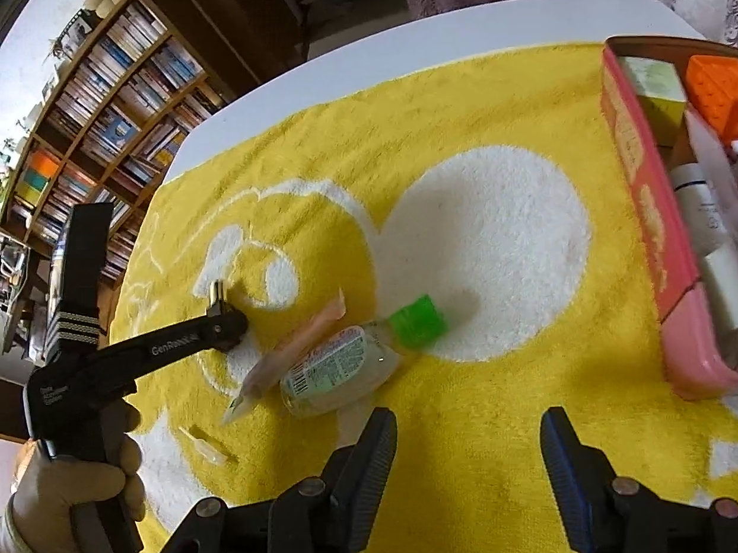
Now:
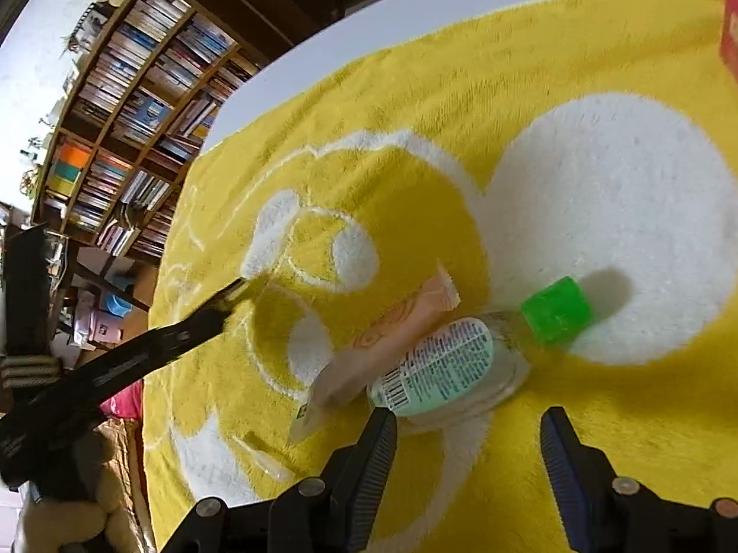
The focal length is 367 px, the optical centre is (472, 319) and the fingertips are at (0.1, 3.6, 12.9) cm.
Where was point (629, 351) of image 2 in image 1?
[474, 350]
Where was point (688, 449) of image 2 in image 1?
[526, 430]
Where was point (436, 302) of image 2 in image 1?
[330, 314]
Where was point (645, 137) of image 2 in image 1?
[511, 183]
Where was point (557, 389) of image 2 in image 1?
[417, 380]
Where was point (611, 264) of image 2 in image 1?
[467, 285]
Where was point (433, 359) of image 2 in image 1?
[326, 355]
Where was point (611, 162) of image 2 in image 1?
[479, 205]
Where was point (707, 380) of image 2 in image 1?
[542, 373]
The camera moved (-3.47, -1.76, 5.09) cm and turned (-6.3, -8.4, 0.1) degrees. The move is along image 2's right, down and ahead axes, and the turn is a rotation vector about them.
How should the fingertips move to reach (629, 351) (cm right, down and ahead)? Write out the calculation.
Match in image 1: (474, 350)
Lens distortion: too large to triangulate
Estimated depth ≈ 14.2 cm
Right of the camera ≈ 6.5 cm
Down from the camera ≈ 1.3 cm
Offset = (right, down, depth) - fingertips = (6.5, 1.3, 14.2) - (0.1, 3.6, 12.9) = (6.4, -2.3, 1.3) cm
Between the fingers? no
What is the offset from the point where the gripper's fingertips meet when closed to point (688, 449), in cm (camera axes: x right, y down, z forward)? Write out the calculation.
Match in image 1: (526, 430)
Lens distortion: too large to triangulate
Estimated depth ≈ 12.1 cm
Right of the camera ≈ 8.6 cm
Down from the camera ≈ 5.2 cm
Offset = (right, down, depth) - fingertips = (8.6, 5.2, 12.1) - (0.1, 3.6, 12.9) = (8.5, 1.6, -0.8) cm
Between the fingers? no
